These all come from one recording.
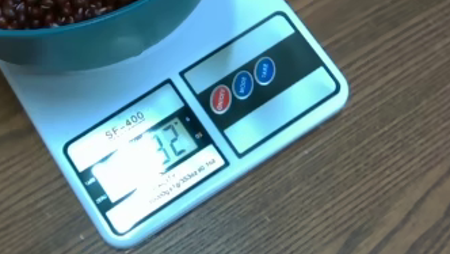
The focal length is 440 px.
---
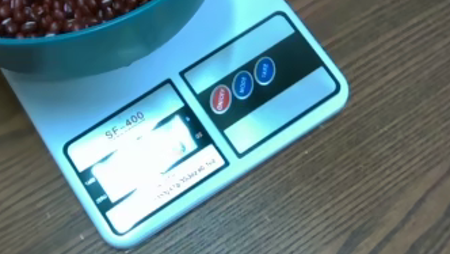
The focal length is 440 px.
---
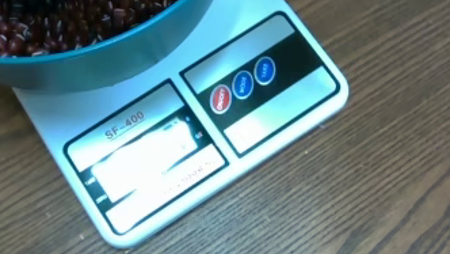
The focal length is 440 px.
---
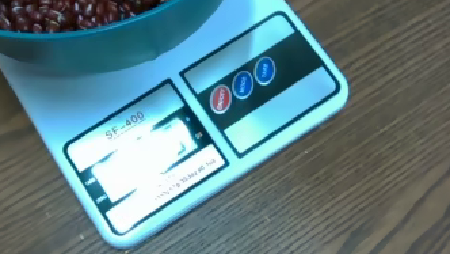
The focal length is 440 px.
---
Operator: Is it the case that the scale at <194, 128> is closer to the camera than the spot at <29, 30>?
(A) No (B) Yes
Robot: A
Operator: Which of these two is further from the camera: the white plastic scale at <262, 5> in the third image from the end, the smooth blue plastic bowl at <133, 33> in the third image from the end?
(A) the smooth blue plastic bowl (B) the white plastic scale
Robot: B
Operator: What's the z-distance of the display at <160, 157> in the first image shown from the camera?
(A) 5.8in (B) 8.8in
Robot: B
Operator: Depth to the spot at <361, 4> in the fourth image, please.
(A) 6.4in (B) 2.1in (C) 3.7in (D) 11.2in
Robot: D
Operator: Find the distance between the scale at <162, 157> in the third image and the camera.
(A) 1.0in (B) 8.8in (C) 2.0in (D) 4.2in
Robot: B
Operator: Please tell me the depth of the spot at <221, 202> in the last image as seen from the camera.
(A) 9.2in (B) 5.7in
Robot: A
